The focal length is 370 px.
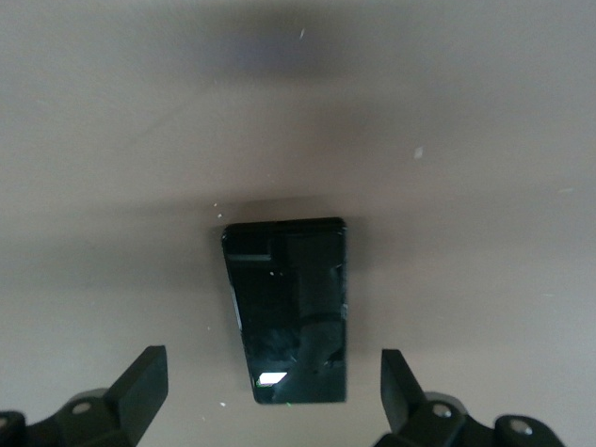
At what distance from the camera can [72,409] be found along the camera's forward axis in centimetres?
10.3

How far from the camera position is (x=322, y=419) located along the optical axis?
31.3cm

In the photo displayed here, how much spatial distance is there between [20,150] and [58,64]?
0.052m

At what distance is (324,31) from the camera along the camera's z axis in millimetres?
158

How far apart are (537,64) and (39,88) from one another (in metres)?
0.231

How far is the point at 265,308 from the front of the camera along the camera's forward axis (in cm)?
23.0

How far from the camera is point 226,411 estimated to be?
0.999 ft

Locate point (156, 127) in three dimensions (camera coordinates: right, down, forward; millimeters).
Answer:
(-69, -47, 179)

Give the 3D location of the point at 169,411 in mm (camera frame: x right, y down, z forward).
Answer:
(-107, 157, 302)

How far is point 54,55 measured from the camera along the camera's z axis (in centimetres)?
16.2

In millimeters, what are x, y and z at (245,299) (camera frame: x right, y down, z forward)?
(-33, 47, 226)

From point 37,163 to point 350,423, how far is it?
30.4cm

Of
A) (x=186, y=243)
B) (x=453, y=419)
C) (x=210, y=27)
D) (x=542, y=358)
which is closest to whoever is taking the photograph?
(x=453, y=419)

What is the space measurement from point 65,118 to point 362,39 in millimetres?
145

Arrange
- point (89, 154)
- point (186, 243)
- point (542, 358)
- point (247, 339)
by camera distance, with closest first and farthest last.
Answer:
point (89, 154) → point (186, 243) → point (247, 339) → point (542, 358)

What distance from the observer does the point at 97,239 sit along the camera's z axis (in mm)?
212

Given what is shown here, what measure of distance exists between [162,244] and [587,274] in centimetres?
26.9

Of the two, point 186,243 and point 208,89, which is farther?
point 186,243

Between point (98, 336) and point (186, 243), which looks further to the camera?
point (98, 336)

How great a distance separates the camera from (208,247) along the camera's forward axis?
0.217m

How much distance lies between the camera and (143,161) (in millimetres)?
188

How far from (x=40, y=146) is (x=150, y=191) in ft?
0.183

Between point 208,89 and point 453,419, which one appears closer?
point 453,419
